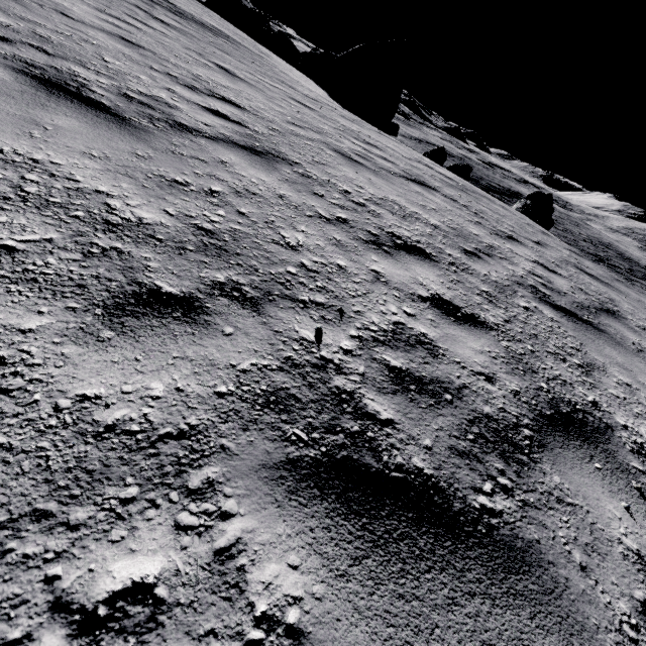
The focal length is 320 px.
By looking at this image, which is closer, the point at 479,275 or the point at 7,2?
the point at 479,275

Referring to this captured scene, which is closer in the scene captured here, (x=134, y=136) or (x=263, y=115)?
(x=134, y=136)

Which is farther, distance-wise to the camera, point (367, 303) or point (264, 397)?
point (367, 303)

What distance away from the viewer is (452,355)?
2281 millimetres

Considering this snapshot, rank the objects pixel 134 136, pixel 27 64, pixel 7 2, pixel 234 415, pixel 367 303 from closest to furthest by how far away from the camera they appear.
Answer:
pixel 234 415, pixel 367 303, pixel 134 136, pixel 27 64, pixel 7 2

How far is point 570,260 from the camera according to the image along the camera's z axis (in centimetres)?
736

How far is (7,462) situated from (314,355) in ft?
3.89

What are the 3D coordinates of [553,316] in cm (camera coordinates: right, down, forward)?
(275, -8, 385)

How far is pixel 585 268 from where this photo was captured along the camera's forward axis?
24.2 feet

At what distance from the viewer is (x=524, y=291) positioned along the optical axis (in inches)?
162

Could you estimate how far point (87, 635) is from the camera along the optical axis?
28.8 inches

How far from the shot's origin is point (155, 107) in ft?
11.9

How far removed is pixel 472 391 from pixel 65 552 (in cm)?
204

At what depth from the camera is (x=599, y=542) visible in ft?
5.13

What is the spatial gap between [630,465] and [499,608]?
1.75m

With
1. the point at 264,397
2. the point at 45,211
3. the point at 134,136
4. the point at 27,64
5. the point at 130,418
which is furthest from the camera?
the point at 27,64

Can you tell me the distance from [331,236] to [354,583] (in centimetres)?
252

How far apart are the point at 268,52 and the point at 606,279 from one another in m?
23.7

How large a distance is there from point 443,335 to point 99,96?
3.96 m

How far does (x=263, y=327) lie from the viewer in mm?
1716

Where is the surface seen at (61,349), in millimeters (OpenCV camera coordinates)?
(-961, 98, 1185)

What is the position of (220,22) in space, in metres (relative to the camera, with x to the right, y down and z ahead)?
(-6.41, -18.80, 20.22)

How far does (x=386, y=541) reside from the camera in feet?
3.79
